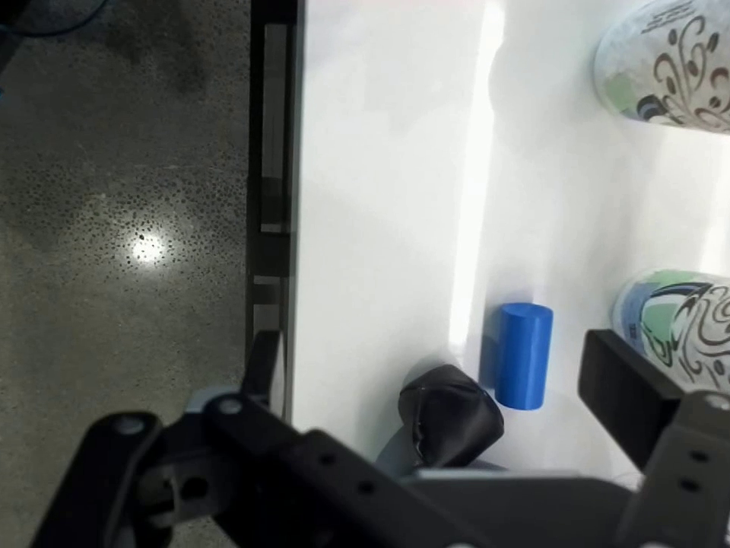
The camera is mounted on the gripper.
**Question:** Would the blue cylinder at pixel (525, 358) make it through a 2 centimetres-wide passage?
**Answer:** No.

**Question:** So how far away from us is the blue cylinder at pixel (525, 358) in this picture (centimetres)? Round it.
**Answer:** Looks like 35 centimetres.

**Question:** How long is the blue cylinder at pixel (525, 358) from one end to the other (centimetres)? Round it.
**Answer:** It's 7 centimetres long.

